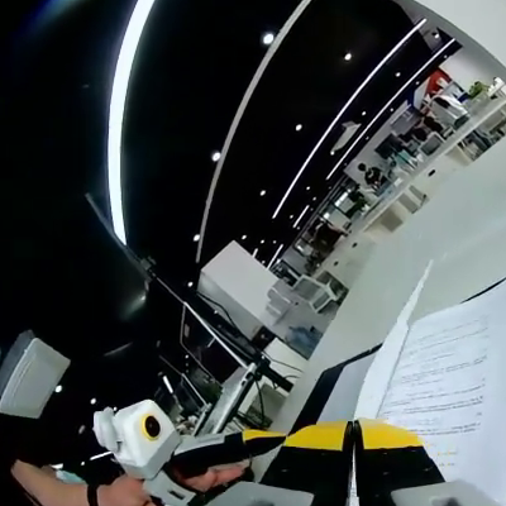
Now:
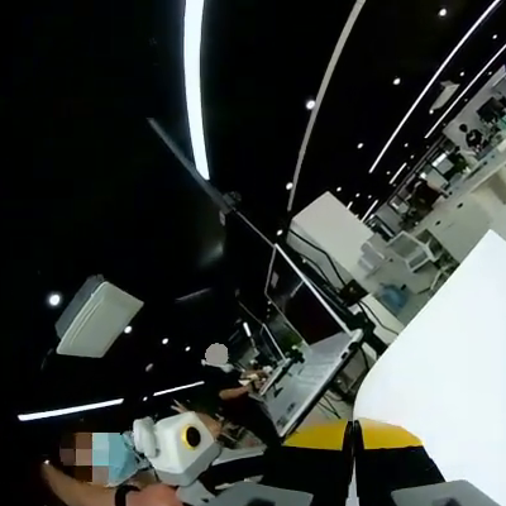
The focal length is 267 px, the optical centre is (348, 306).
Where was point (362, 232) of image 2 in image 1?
[268, 278]
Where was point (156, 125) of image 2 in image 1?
[93, 206]
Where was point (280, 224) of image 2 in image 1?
[190, 277]
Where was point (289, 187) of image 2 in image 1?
[196, 239]
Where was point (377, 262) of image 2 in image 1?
[284, 307]
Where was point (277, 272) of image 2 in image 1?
[189, 325]
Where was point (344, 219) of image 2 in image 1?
[252, 267]
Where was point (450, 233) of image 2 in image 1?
[348, 272]
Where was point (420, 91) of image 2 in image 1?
[322, 134]
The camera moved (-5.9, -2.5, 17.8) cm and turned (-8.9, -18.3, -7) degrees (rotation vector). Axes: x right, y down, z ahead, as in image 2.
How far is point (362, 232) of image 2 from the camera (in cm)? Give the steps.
In image 1: (268, 278)
Lens distortion: small
Corrected for the turn = (268, 278) rotated by (8.9, 18.3, 7) degrees = (361, 232)
Disparity in x = 361 - 362 = -1 px, too small to triangulate
Depth by eye ≈ 470.1 cm
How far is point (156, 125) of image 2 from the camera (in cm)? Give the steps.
In image 1: (93, 206)
Lens distortion: too large to triangulate
Depth by eye ≈ 32.4 cm
